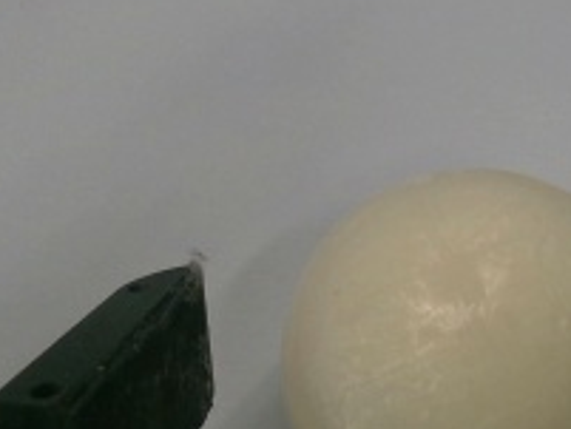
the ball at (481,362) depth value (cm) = 9.4
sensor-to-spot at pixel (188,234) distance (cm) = 15.1
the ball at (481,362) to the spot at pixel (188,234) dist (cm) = 8.0
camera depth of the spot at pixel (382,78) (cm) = 16.7
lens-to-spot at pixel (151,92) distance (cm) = 17.3
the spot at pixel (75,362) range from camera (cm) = 7.3
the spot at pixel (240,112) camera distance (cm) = 16.6
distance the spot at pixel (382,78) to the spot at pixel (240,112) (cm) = 3.9
